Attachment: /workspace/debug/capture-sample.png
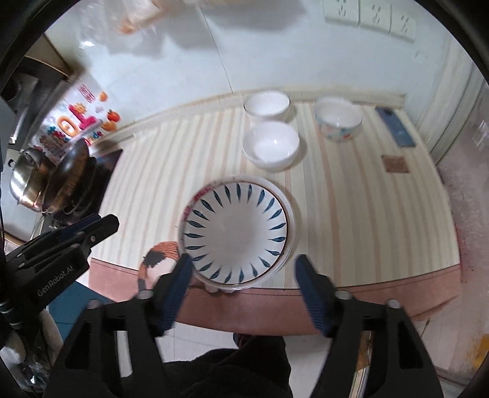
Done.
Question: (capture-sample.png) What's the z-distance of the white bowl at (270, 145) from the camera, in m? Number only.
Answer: 0.404

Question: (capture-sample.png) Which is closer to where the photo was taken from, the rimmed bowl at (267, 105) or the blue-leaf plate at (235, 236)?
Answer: blue-leaf plate

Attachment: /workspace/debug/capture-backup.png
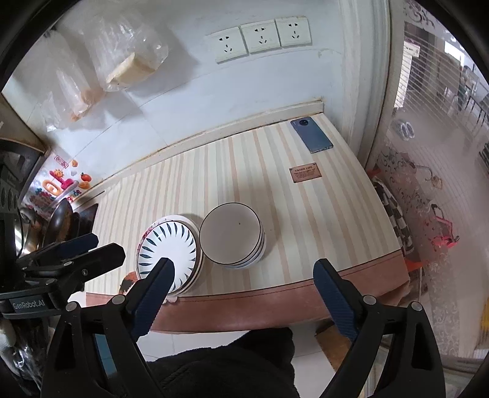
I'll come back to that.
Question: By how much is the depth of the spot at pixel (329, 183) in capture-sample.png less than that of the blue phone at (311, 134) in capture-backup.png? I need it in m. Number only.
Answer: 0.153

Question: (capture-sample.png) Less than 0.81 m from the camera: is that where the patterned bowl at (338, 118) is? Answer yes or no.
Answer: yes

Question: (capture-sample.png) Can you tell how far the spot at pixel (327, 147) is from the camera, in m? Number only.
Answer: 0.376

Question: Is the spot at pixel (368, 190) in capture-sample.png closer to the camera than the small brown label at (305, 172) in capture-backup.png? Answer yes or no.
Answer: yes

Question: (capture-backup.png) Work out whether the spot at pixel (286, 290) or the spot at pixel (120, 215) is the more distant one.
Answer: spot at pixel (120, 215)

